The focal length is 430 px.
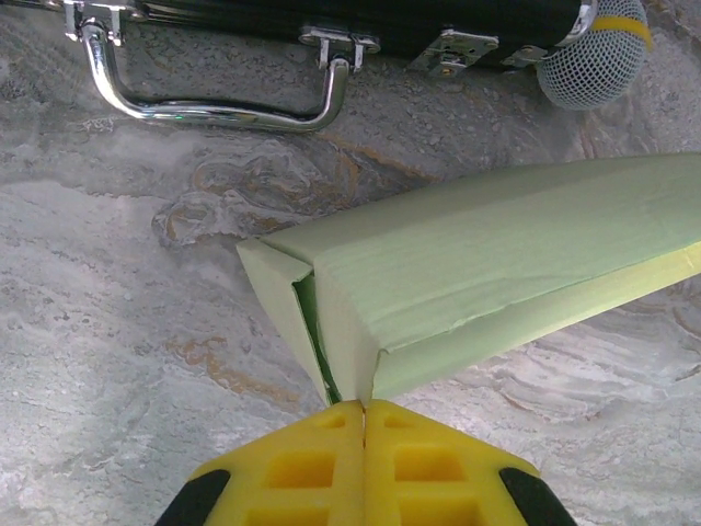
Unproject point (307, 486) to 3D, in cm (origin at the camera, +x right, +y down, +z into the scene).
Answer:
(-0.8, 3.7, 7.2)

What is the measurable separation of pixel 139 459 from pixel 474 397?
0.181m

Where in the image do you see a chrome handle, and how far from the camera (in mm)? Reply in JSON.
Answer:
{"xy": [209, 104], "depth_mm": 191}

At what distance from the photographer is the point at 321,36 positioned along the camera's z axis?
177 mm

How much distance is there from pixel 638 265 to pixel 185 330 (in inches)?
7.33

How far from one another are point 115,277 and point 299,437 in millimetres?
162

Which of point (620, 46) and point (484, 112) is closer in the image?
point (620, 46)

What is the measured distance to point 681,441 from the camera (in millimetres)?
297

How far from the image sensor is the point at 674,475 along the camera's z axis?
0.978ft

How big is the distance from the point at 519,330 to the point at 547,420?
0.206m

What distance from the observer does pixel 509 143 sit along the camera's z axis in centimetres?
24.1

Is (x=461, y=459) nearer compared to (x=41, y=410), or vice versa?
(x=461, y=459)

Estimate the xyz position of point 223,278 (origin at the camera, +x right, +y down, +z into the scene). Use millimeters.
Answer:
(-64, 7, 209)

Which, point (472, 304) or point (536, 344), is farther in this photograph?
point (536, 344)

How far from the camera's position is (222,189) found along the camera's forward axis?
0.673 ft

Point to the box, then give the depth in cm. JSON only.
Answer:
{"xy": [483, 275], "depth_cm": 9.2}

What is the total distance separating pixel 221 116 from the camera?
0.633ft

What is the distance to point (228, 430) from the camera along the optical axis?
0.217m

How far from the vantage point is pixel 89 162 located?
0.622ft
